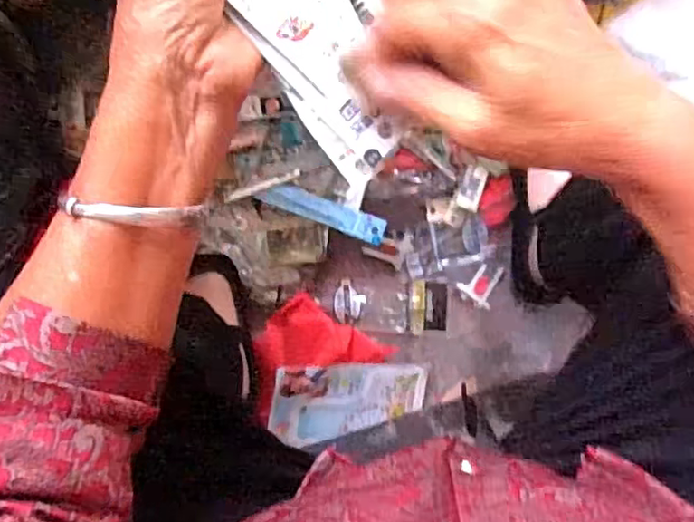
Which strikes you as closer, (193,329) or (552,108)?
(552,108)

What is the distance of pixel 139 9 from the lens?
23.7 cm

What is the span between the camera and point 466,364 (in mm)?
745

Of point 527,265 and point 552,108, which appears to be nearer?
point 552,108

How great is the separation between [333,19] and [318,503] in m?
0.212

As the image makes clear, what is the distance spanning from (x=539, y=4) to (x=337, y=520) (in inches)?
8.29

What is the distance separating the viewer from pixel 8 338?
0.236 m

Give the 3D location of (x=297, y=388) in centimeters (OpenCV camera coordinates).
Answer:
(-5.4, 13.3, 66.5)

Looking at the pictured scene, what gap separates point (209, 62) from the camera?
0.249m

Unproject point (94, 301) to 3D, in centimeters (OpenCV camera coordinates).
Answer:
(-10.1, 1.6, 24.5)

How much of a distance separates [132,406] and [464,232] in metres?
0.528

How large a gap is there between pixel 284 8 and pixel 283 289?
463 millimetres

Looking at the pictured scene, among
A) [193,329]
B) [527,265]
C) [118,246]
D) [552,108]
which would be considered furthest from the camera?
[527,265]

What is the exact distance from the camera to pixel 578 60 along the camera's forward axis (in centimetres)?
22.0

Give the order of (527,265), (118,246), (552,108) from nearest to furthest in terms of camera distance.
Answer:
(552,108) → (118,246) → (527,265)

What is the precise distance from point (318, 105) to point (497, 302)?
1.679 ft

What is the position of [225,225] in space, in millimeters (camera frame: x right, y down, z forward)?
(-140, -42, 700)

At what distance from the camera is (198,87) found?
0.248 meters

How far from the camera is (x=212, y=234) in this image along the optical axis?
694mm

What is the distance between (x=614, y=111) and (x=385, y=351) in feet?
1.644

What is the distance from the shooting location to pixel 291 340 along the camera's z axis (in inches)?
27.39

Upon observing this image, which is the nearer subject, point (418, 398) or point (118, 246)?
point (118, 246)

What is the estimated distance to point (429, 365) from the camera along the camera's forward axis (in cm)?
74.2
